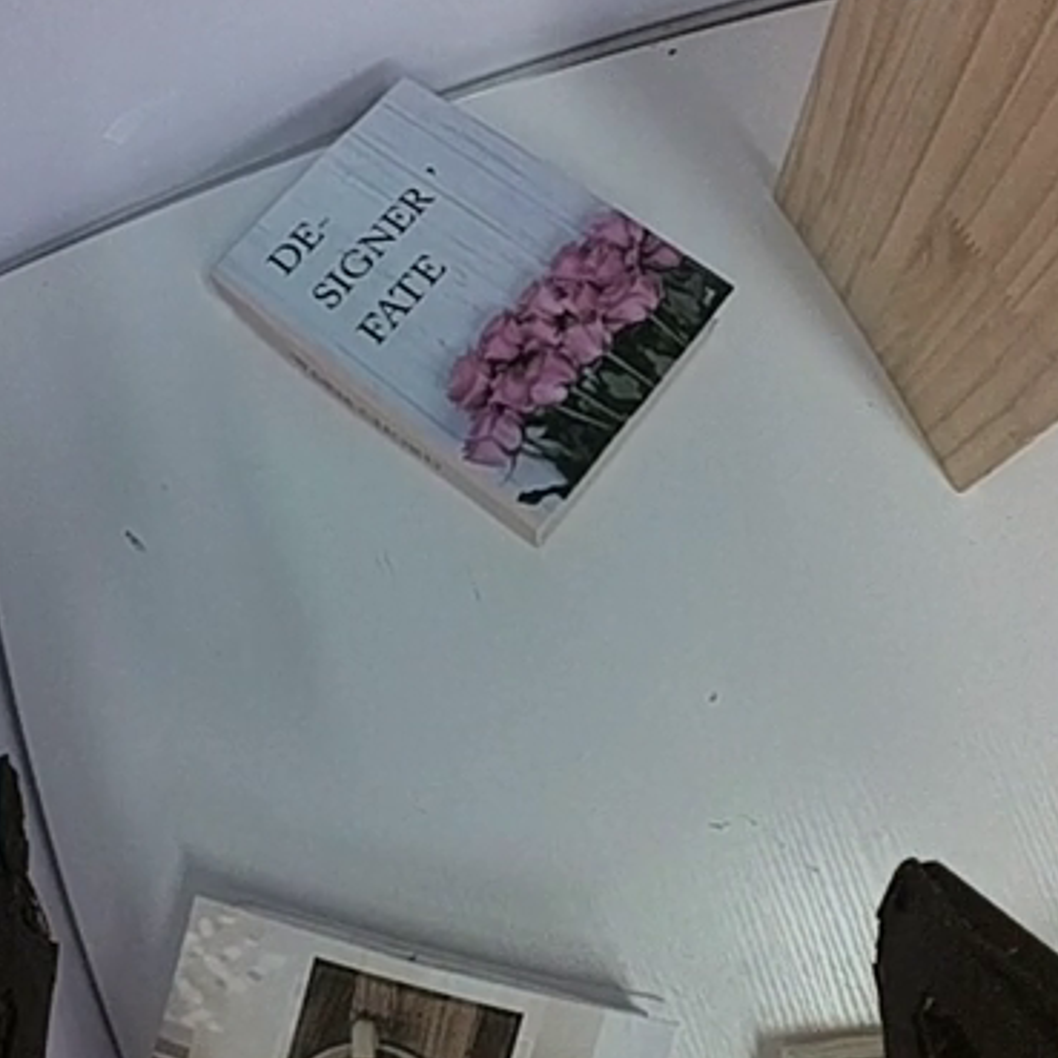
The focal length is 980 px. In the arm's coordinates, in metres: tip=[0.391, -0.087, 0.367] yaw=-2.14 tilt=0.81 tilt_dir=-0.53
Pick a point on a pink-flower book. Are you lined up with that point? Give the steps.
Pink-flower book: pixel (488, 311)
Going straight down, the gripper lands at: (510, 823)
Offset right in the picture ~ -0.007 m
Offset up in the picture ~ 0.241 m
Picture right, in the arm's axes = (cos(yaw), sin(yaw)) = (cos(-2.14), sin(-2.14)) = (-0.539, -0.842)
Picture up, in the arm's axes = (-sin(yaw), cos(yaw)) = (0.842, -0.539)
Move = offset right * picture right + offset up * picture up = -0.007 * (-0.539, -0.842) + 0.241 * (0.842, -0.539) = (0.207, -0.124) m
Goal = tip + move = (0.391, -0.087) + (0.207, -0.124) = (0.598, -0.211) m
Distance to move = sqrt(0.207**2 + (-0.124)**2) = 0.241 m
Lined up (within 0.02 m)? 0.241 >= 0.02, so no
